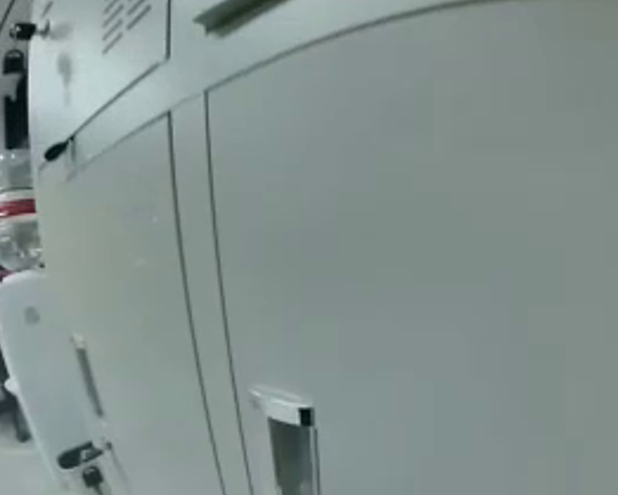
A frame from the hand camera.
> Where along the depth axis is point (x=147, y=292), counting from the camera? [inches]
about 9.1 inches
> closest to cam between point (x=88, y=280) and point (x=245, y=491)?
point (x=245, y=491)
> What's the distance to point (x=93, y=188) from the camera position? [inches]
about 10.7 inches
